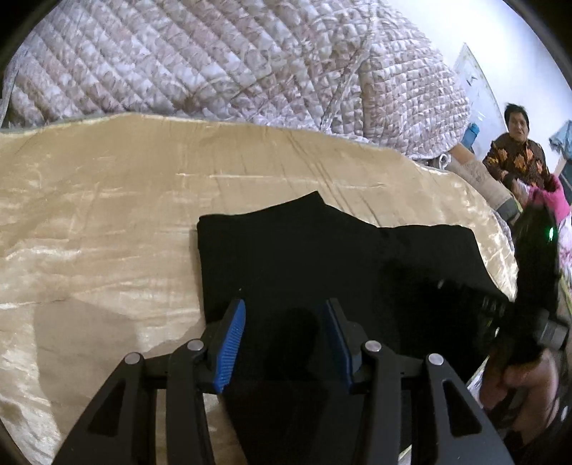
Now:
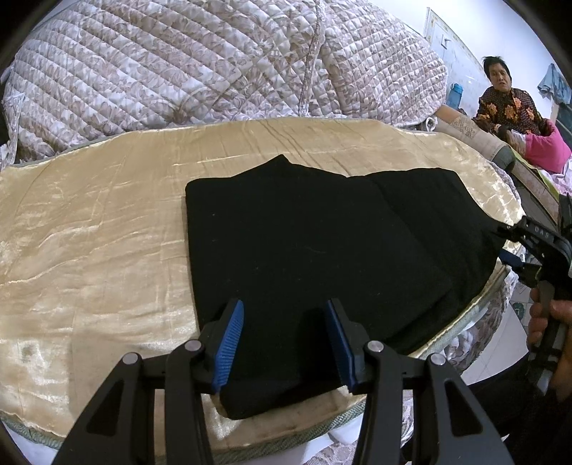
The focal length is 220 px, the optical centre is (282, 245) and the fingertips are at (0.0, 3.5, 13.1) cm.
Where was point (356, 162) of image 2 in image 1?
[384, 207]
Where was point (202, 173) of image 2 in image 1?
[216, 196]
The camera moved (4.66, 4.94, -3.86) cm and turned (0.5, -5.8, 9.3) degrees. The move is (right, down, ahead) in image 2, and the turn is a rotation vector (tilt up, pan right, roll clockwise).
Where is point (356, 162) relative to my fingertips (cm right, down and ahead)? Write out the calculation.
Match in image 1: (384, 207)
Lens distortion: small
Without the rotation = (384, 207) rotated by (-0.5, 5.8, -9.3) degrees = (404, 188)
Shift in x = 404 - 356 = 48 px
Pixels from centre = 404 - 282 = 122 px
Depth = (focal length * move right - pixels from centre * move ahead) / shift = (220 * 4.66 - 122 * (-3.86)) / 48 = (1025.2 - (-470.92)) / 48 = 1496.12 / 48 = 31.2 cm
Right of the camera ~ 11.5 cm
Down from the camera ~ -12.9 cm
Offset = (right, down, depth) - fingertips = (11.5, -12.9, 31.2) - (0.0, 3.5, 13.1) = (11.5, -16.4, 18.1) cm
Is that point where the fingertips would close? no
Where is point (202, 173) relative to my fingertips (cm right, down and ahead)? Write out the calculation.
Match in image 1: (216, 196)
Lens distortion: too large to triangulate
Depth by eye ~ 23.7 cm
Right of the camera ~ -9.4 cm
Down from the camera ~ -8.4 cm
Offset = (right, down, depth) - fingertips = (-9.4, -8.4, 23.7) - (0.0, 3.5, 13.1) = (-9.4, -11.9, 10.6) cm
Is that point where the fingertips would close? no
